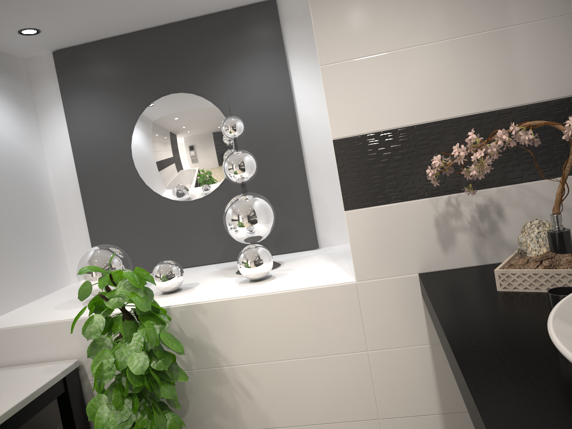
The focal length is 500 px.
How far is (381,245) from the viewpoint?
190 centimetres

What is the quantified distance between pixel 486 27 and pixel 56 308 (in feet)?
7.41

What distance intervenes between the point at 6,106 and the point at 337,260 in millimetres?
2008

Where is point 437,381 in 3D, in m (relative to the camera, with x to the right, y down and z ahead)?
(0.59, 0.71, 1.91)

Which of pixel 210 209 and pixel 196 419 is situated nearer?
pixel 196 419

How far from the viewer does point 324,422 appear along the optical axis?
2.00 metres

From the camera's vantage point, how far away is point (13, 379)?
201cm

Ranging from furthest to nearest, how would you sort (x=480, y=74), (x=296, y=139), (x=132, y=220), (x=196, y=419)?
(x=132, y=220) > (x=296, y=139) > (x=196, y=419) > (x=480, y=74)

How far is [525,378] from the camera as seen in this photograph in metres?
0.97

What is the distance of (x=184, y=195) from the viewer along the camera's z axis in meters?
2.85

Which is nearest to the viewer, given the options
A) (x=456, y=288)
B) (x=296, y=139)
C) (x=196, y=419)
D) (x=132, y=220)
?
(x=456, y=288)

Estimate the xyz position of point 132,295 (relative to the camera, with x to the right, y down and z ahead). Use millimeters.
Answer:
(-552, 350, 1777)

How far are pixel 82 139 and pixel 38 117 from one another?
335mm

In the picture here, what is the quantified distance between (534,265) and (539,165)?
1.56 ft

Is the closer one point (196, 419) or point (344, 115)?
point (344, 115)

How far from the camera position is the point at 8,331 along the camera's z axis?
2193 millimetres

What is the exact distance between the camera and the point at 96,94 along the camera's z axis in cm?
290

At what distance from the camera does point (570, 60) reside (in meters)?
1.74

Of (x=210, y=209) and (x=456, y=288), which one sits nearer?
(x=456, y=288)

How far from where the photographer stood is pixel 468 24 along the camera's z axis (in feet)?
5.84

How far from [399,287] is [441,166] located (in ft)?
1.65

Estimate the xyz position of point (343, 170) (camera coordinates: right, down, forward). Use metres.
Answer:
(0.22, -0.11, 1.90)

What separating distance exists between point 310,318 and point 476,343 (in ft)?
2.91
